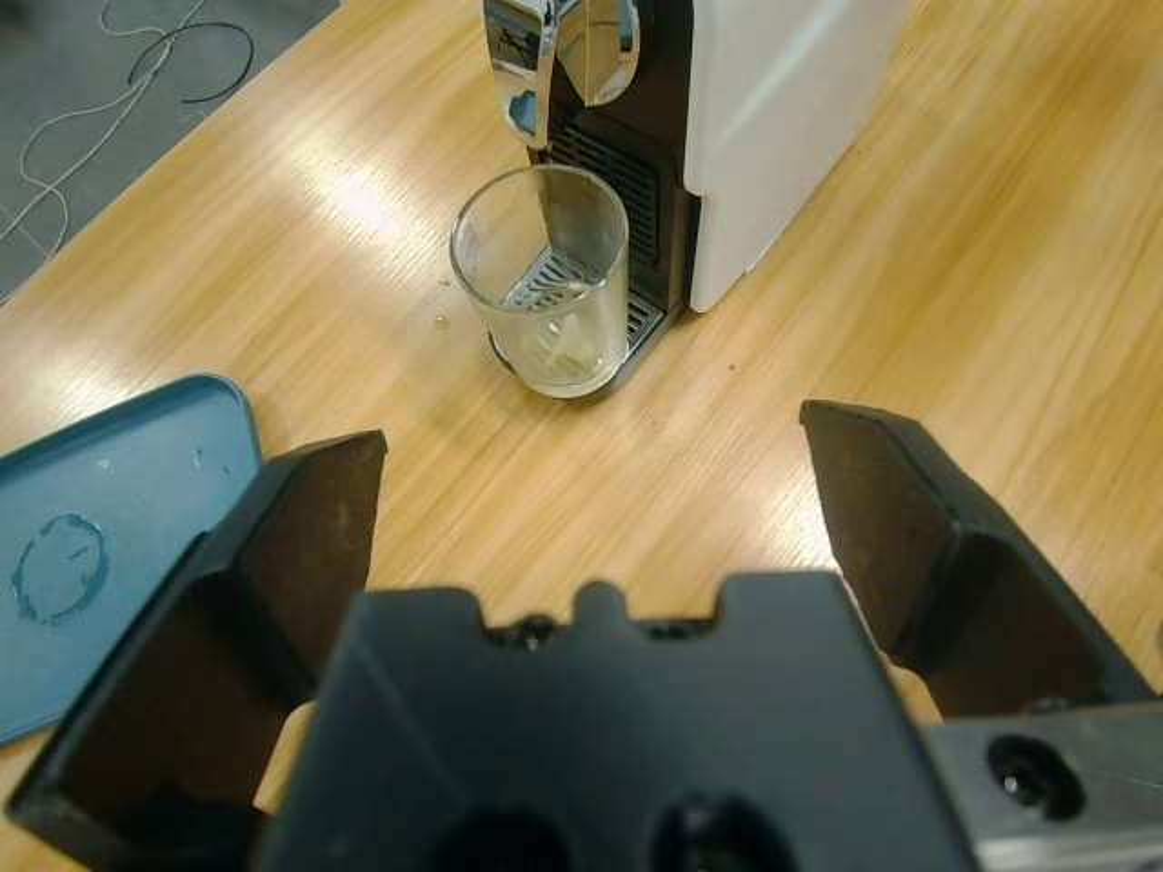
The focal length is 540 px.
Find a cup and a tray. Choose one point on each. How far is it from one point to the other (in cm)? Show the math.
Cup: pixel (558, 267), depth ~ 30.8 cm
Tray: pixel (106, 498), depth ~ 32.0 cm
Offset across the image ~ 30.3 cm
Depth offset = 32.0 - 30.8 = 1.2 cm
Total distance = sqrt(offset across the image**2 + depth offset**2) = sqrt(30.3**2 + 1.2**2) = 30.3 cm
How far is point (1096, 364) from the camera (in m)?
0.289
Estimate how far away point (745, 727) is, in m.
0.046
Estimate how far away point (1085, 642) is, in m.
0.061
